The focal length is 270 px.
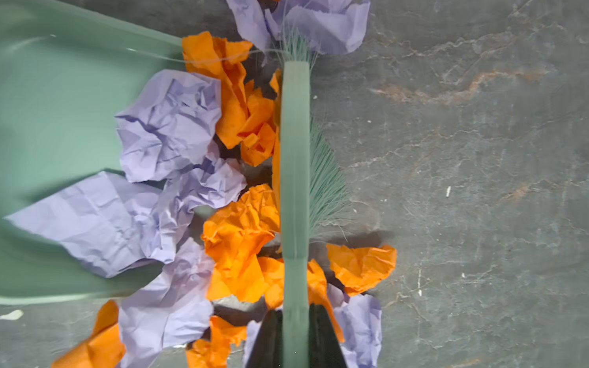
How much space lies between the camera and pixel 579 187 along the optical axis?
27.7cm

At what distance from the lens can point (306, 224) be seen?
0.287ft

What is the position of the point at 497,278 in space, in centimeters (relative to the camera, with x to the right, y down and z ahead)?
(20.3, 8.7, 26.9)

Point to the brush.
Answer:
(295, 163)

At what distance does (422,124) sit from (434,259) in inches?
4.51

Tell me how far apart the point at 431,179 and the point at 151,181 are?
0.21 meters

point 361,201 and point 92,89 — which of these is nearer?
point 92,89

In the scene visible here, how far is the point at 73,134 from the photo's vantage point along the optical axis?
0.502 feet

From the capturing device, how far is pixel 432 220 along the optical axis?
234mm

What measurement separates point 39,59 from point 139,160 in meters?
0.07

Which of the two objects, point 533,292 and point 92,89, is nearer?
point 92,89

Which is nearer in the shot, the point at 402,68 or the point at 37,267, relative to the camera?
the point at 37,267

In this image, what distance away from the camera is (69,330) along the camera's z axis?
0.17 m

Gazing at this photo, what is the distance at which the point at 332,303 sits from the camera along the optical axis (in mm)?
209

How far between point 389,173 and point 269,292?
0.12 m

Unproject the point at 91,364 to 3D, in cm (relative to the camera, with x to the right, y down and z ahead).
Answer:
(-9.5, 7.9, 12.9)

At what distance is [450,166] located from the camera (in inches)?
9.00

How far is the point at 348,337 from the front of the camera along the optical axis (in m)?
0.21
